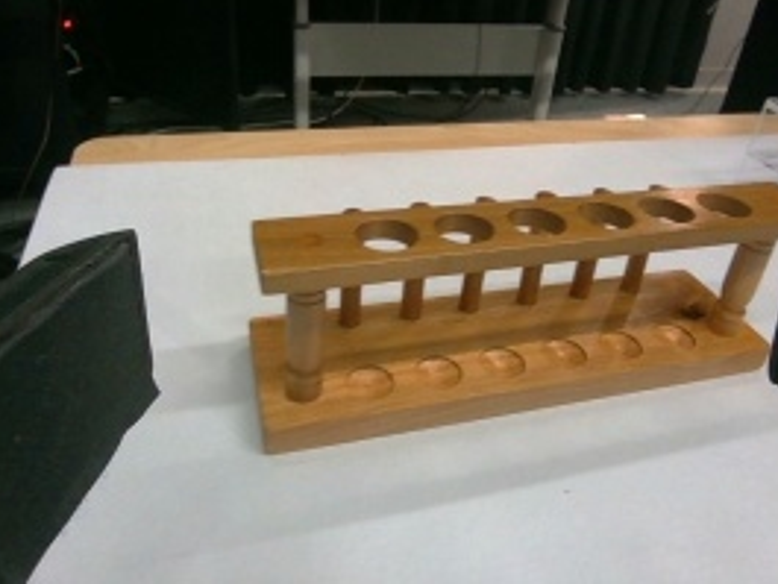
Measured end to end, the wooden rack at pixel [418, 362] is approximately 23.0 centimetres.
